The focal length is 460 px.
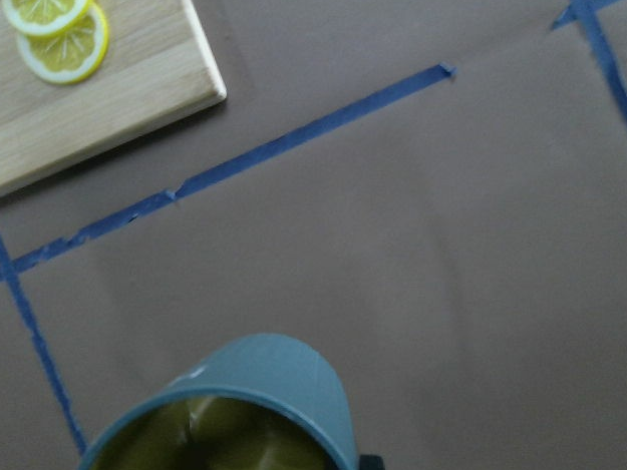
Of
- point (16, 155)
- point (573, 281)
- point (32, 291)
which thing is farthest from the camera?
point (32, 291)

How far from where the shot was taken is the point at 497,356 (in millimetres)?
275

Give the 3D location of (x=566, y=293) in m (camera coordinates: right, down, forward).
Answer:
(0.147, 0.034, 0.269)

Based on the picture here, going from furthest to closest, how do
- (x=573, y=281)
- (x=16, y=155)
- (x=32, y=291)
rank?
1. (x=32, y=291)
2. (x=16, y=155)
3. (x=573, y=281)

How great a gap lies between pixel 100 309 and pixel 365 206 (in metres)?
0.185

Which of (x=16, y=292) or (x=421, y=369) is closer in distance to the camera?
(x=421, y=369)

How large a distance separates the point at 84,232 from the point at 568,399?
12.44 inches

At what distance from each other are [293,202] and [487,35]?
15.0 centimetres

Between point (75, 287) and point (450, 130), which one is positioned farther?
point (75, 287)

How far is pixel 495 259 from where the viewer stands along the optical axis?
27.4cm

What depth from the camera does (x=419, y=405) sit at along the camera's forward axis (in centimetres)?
28.1

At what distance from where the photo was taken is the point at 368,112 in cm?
28.0

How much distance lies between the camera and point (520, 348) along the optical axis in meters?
0.273

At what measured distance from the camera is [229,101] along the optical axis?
29.0 cm

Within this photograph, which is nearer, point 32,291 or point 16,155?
point 16,155

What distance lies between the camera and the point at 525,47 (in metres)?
0.268

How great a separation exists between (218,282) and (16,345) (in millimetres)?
149

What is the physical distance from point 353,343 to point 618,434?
0.161 metres

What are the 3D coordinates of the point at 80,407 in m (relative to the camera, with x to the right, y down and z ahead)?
(-0.155, 0.115, 0.309)

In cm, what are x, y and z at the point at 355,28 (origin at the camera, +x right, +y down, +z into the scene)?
(2.5, -12.5, 28.0)

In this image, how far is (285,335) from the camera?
291 millimetres

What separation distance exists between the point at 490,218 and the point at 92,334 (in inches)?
10.35

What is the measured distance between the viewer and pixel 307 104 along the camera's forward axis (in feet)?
0.934
